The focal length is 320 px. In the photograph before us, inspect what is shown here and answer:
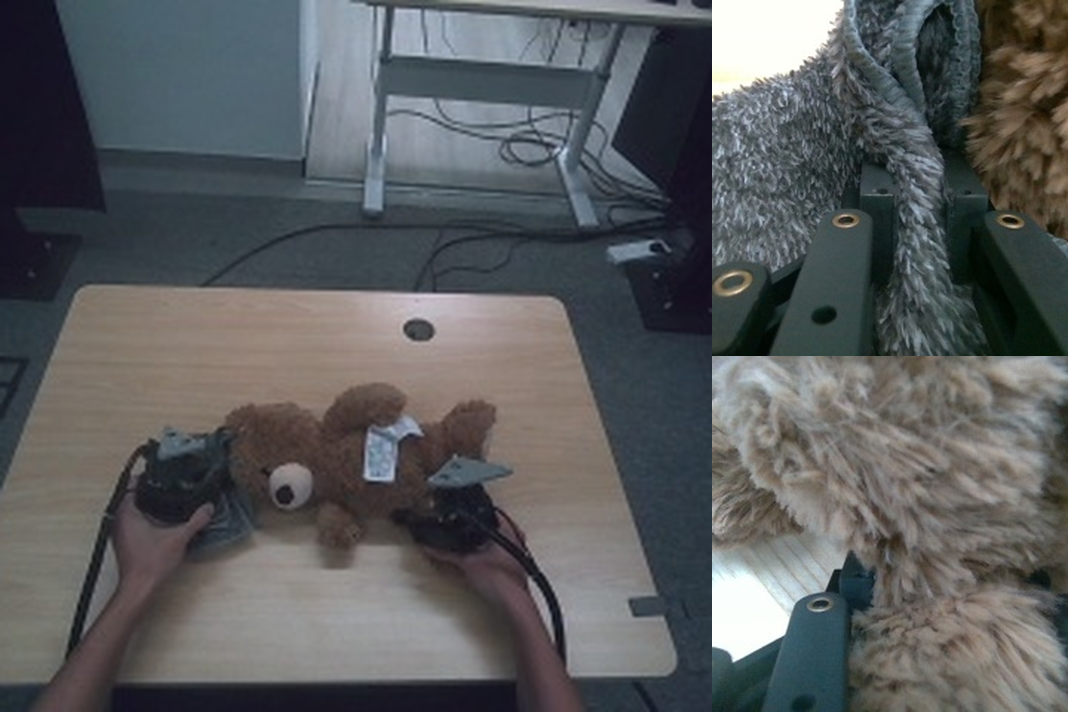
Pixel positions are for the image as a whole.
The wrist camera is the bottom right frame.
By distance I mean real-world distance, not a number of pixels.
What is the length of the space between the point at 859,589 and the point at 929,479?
3.1 centimetres

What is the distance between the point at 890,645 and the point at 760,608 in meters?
0.048

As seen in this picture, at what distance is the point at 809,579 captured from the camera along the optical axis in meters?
0.100

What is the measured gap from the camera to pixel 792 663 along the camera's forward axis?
0.202 feet

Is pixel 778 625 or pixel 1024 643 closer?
pixel 1024 643

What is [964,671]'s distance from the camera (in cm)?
6.4

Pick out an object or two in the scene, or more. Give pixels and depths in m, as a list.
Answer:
- thick brown limb (945, 652): 0.066 m

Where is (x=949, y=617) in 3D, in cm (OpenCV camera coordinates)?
(1.3, 1.8, 7.0)

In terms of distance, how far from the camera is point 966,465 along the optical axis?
0.063m

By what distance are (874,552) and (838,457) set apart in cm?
2.2

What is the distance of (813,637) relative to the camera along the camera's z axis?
0.067 metres

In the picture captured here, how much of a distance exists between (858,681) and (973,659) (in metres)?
0.024

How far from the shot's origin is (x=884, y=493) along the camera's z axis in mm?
67

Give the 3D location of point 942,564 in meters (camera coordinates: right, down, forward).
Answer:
(0.012, 0.007, 0.072)

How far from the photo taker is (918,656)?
6.7cm

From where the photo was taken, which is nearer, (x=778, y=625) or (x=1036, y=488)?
(x=1036, y=488)

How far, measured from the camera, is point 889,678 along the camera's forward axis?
66 mm
